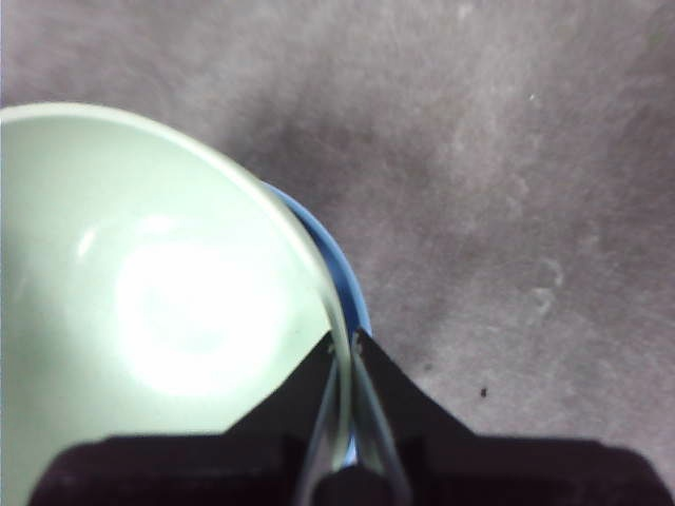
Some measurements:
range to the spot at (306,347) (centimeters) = 15.5
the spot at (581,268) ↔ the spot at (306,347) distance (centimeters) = 11.8
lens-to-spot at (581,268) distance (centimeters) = 19.4
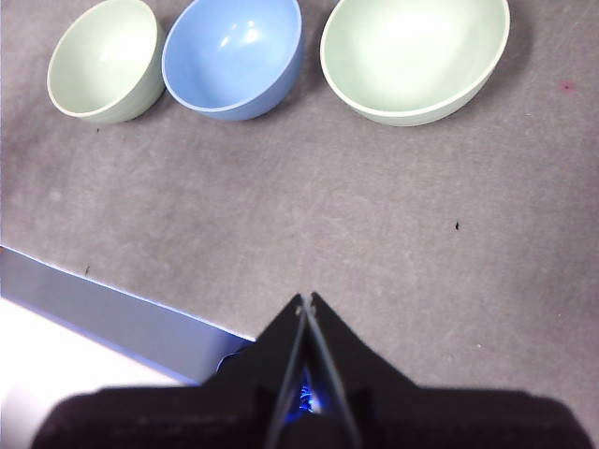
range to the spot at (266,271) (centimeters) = 35.9
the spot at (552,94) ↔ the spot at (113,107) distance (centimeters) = 37.7
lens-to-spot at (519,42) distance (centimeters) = 34.2
